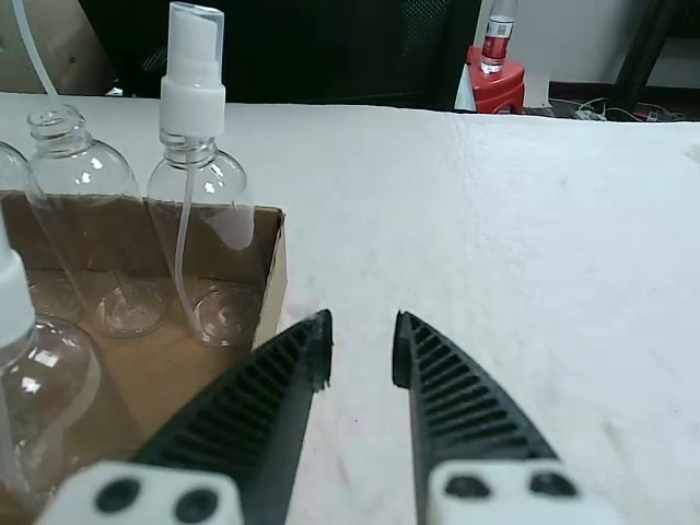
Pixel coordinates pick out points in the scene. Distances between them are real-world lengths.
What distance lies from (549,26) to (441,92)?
144.2cm

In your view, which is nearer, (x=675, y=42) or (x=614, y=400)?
(x=614, y=400)

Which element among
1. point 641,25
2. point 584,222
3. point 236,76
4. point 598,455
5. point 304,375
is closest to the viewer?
point 304,375

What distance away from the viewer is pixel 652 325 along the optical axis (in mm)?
334

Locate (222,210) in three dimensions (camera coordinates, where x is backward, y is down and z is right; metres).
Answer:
(-0.239, -0.025, -0.066)

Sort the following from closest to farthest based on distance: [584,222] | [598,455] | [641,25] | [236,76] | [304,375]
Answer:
[304,375], [598,455], [584,222], [236,76], [641,25]

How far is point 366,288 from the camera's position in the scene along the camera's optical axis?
1.129ft

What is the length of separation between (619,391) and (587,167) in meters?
0.27

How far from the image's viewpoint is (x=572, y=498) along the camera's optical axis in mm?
68

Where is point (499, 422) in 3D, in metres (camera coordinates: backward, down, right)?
(-0.088, 0.028, 0.025)

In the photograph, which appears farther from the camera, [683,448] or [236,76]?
[236,76]

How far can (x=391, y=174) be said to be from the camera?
0.46 m

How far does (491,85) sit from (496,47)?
0.546ft

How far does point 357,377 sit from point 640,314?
0.20m

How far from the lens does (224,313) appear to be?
29.2 cm

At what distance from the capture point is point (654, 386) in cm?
29.7

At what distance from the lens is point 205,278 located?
272 millimetres

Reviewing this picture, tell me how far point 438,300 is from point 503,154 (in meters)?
0.23

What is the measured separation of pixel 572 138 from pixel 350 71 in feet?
0.95

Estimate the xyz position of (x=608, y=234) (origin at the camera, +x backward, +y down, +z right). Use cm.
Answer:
(-40.6, -2.3, 20.5)

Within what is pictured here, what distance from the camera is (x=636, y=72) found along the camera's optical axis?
1.85 meters

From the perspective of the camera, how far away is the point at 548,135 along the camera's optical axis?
0.53 meters

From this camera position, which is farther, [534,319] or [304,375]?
[534,319]
